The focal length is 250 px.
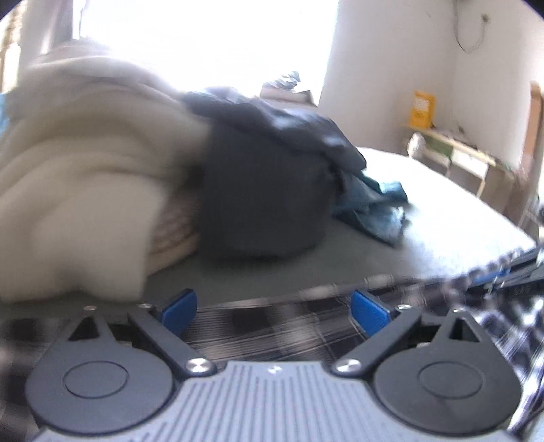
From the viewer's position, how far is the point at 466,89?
127.5 centimetres

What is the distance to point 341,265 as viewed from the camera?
25.4 centimetres

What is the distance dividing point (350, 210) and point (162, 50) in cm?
200.8

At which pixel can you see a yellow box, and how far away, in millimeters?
(422,109), 1347 millimeters

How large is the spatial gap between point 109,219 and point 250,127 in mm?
138

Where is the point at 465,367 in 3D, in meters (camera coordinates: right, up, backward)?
(0.050, -0.035, -0.045)

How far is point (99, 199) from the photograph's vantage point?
0.539 ft

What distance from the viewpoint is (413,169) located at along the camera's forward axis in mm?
816

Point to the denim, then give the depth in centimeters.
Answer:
(374,204), 38.9 centimeters

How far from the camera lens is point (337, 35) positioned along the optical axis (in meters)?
1.23

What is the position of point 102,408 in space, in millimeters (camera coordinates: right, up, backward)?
(-36, -37, -34)

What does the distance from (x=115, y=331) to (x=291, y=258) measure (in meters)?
0.19

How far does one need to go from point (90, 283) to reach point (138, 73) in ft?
0.58

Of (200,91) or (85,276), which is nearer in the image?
(85,276)

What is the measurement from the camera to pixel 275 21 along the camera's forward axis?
152.4 centimetres

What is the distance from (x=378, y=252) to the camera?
0.29 m

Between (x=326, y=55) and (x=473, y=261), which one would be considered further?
(x=326, y=55)

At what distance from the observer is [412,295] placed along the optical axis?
224mm

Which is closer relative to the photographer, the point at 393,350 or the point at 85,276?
the point at 393,350

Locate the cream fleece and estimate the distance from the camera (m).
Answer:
[78, 190], 0.158 m

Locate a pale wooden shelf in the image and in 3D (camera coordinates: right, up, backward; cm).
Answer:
[456,148], at (107.0, 49.3, -114.8)
